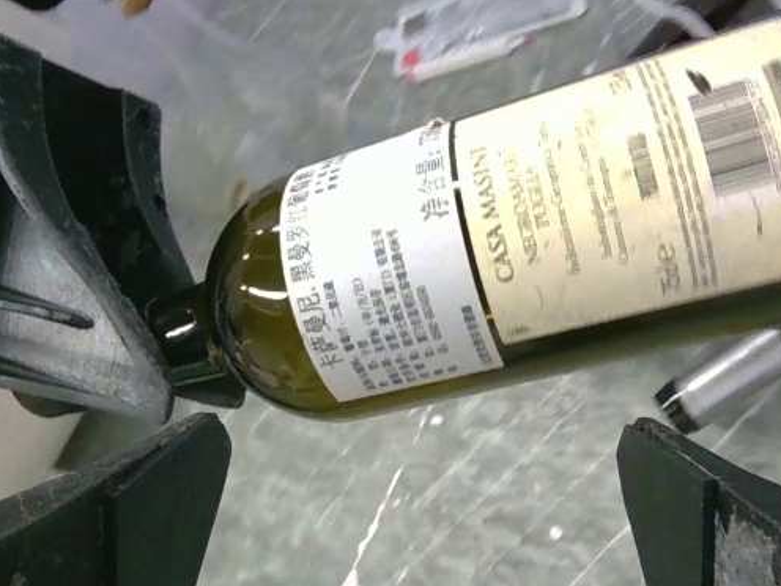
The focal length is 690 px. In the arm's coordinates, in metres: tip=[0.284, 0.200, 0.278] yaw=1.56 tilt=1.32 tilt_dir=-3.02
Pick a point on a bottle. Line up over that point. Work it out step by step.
Bottle: at (588, 238)
Spot straight below the gripper: (660, 563)
Offset right in the picture ≈ 0.041 m (measured parallel to the ground, though from here the point appears left of the landing spot)
Offset up in the picture ≈ 0.037 m
Picture right, in the arm's axes = (cos(yaw), sin(yaw)) = (cos(1.56), sin(1.56)) = (0.011, 1.000)
Picture up, in the arm's axes = (-sin(yaw), cos(yaw)) = (-1.000, 0.011)
Move = offset right × picture right + offset up × picture up = 0.041 × (0.011, 1.000) + 0.037 × (-1.000, 0.011) = (-0.037, 0.041) m
Target = tip + move = (0.284, 0.200) + (-0.037, 0.041) = (0.247, 0.241) m
Length of the move = √((-0.037)² + 0.041²) = 0.055 m
Lined up before the move (within 0.02 m)? 0.055 ≥ 0.02, so no
